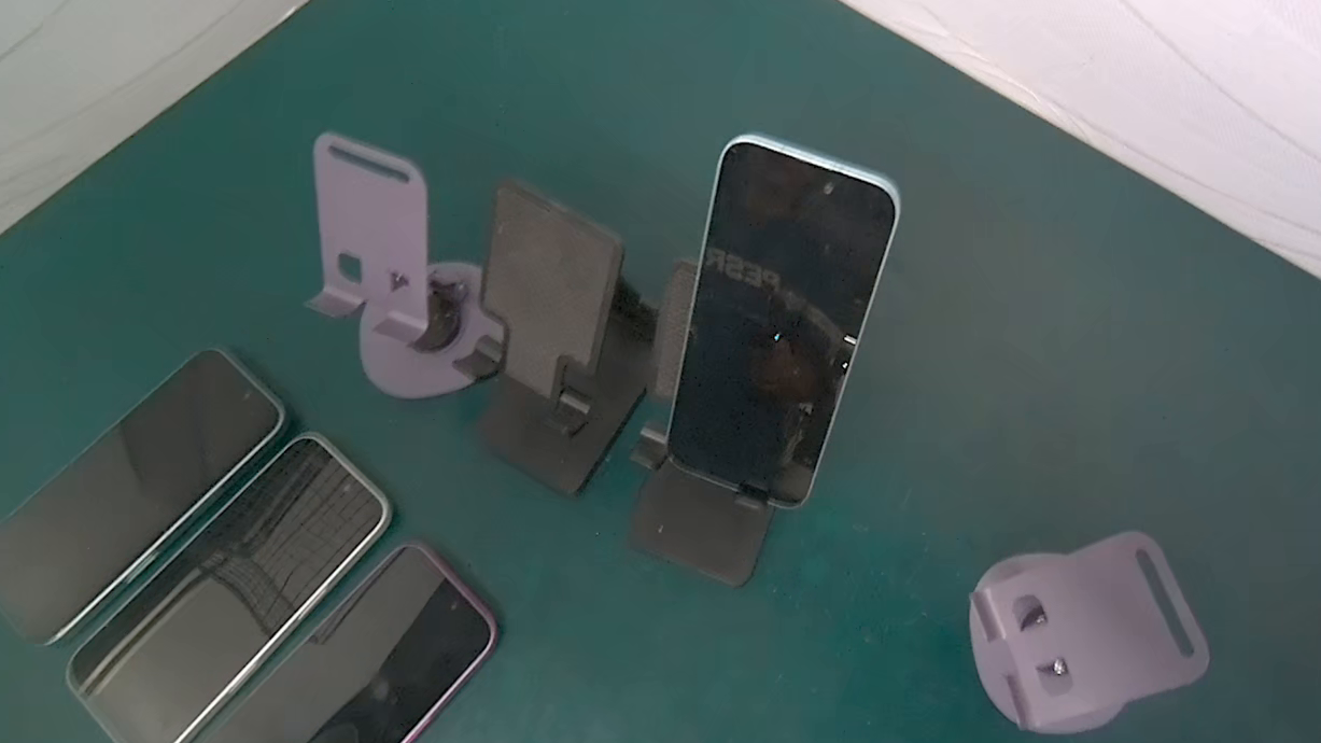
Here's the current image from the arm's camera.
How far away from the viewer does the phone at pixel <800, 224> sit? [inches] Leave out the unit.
10.8
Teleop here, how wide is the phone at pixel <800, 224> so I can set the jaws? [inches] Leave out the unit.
2.7
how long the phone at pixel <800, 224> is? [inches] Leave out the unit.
5.7
